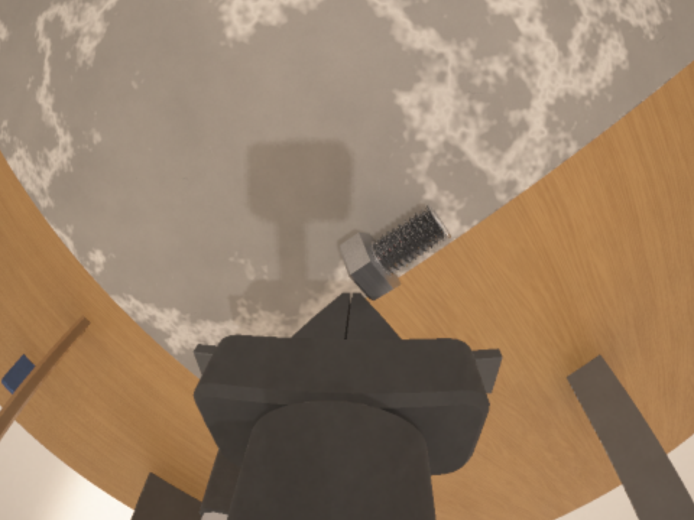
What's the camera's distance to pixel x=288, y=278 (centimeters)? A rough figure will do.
20 cm.

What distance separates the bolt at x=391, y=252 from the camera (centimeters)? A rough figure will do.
16 cm.

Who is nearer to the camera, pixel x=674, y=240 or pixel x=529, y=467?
Pixel x=674, y=240.

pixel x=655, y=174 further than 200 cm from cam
Nope.

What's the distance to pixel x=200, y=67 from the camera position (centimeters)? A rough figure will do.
14 cm.

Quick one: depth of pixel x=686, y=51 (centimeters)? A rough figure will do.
11 cm.

